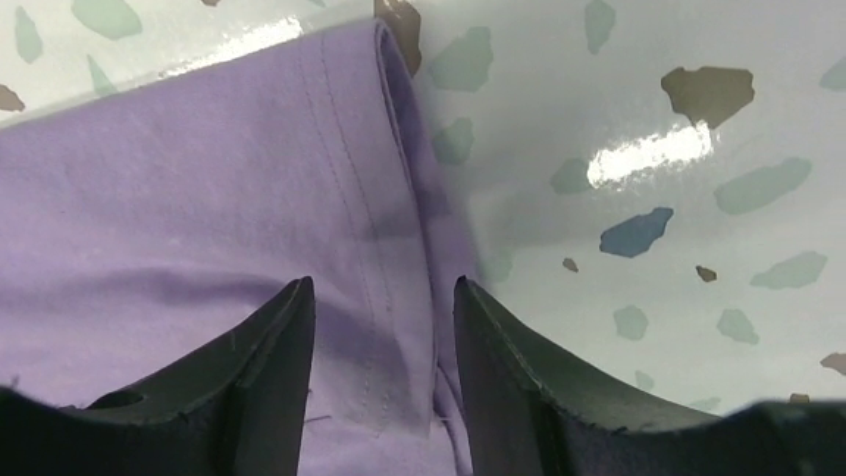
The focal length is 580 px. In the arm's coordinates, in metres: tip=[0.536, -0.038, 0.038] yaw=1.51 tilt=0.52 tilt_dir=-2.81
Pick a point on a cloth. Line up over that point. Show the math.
Cloth: at (90, 240)
Spot straight below the gripper: (395, 264)
Gap right in the image ≈ -0.101 m
Gap up in the image ≈ -0.004 m
Image right, in the arm's axes = (cos(yaw), sin(yaw)) = (cos(1.51), sin(1.51)) = (0.061, 0.998)
Image up, in the arm's axes = (-sin(yaw), cos(yaw)) = (-0.998, 0.061)
Move = gap right × image right + gap up × image up = -0.101 × (0.061, 0.998) + (-0.004) × (-0.998, 0.061) = (-0.002, -0.101) m
Goal = tip + move = (0.536, -0.038) + (-0.002, -0.101) = (0.534, -0.139) m
Distance to move = √((-0.002)² + (-0.101)²) = 0.101 m
Lined up to begin with (within 0.02 m)? 0.101 ≥ 0.02, so no
